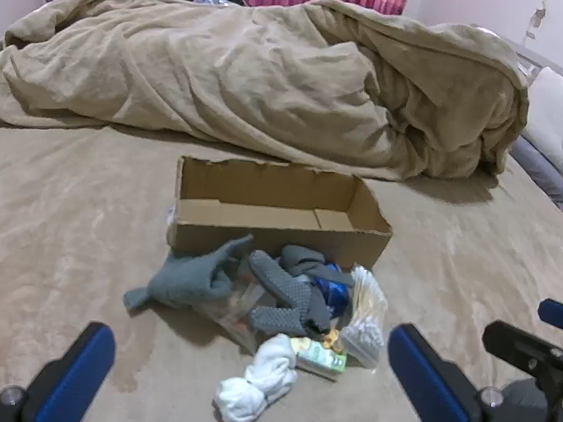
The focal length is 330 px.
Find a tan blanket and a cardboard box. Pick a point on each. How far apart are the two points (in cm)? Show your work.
Tan blanket: pixel (336, 85), depth ≈ 49.6 cm
Cardboard box: pixel (283, 204), depth ≈ 46.1 cm
Difference across the image ≈ 22.9 cm
Depth difference = 49.6 - 46.1 = 3.5 cm
Distance = sqrt(difference across the image^2 + depth difference^2) = sqrt(22.9^2 + 3.5^2) = 23.2 cm
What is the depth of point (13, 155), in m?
0.448
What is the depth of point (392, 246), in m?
0.459
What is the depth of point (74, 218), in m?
0.377
